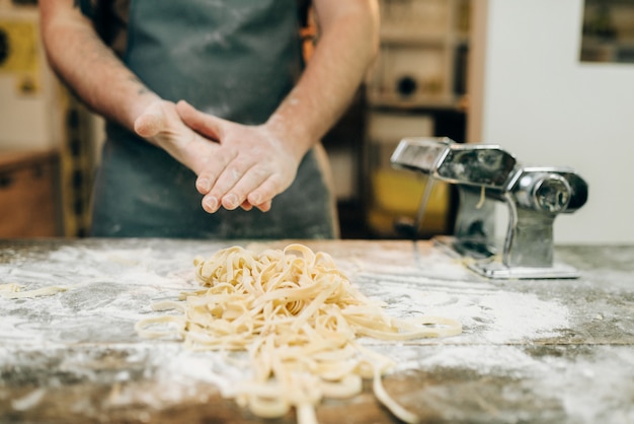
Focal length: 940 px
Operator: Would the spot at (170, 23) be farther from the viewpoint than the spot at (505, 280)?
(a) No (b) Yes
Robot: (b) Yes
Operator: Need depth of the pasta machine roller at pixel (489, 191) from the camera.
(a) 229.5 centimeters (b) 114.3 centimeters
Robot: (b) 114.3 centimeters
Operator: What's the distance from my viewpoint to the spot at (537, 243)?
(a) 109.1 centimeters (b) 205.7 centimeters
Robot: (a) 109.1 centimeters
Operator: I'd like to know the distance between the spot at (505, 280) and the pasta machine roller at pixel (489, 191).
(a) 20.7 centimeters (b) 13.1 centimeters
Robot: (b) 13.1 centimeters
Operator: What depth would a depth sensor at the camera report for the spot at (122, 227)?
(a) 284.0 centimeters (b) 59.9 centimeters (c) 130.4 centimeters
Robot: (c) 130.4 centimeters
